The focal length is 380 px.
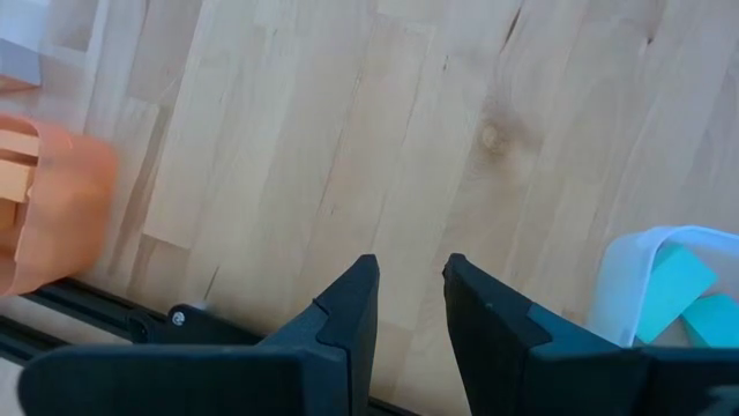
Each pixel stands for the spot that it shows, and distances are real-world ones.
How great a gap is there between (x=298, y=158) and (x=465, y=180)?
4.98 inches

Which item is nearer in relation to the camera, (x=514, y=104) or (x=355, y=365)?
(x=355, y=365)

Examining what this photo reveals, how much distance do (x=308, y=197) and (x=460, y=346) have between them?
8.45 inches

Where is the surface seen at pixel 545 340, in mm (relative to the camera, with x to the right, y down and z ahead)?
(28, 21, 60)

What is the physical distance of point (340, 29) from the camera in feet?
0.919

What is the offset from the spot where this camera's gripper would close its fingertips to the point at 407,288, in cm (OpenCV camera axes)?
(1.5, 3.7, 16.6)

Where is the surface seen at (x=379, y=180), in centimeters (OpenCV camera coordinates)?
(0.5, -2.3, 27.8)

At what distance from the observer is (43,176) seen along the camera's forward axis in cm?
25.3

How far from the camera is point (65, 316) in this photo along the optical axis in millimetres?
312

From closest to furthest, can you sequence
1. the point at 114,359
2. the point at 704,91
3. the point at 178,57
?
the point at 114,359
the point at 704,91
the point at 178,57

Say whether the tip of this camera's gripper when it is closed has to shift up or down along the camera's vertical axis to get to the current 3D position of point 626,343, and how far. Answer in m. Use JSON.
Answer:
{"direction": "down", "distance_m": 0.050}

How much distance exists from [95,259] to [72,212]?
0.054 m

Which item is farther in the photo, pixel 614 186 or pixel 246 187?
pixel 246 187

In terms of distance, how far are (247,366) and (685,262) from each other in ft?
0.951

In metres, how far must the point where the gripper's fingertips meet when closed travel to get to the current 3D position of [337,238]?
0.178

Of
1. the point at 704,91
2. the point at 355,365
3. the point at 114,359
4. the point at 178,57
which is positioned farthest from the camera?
the point at 178,57

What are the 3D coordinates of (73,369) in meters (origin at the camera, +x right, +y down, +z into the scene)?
(-0.029, 0.015, 0.035)

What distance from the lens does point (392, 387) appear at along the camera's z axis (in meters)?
0.278

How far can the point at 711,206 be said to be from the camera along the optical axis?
0.243 meters

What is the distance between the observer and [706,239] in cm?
21.9

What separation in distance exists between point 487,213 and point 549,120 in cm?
7.6

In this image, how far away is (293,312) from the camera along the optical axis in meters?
0.290

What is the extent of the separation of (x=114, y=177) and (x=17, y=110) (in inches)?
4.51

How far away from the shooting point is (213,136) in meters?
0.298

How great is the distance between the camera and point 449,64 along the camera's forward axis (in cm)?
26.8

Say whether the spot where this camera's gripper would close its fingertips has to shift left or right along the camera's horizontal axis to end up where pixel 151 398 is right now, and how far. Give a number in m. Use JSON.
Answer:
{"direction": "left", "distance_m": 0.032}

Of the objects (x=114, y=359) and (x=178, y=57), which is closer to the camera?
(x=114, y=359)
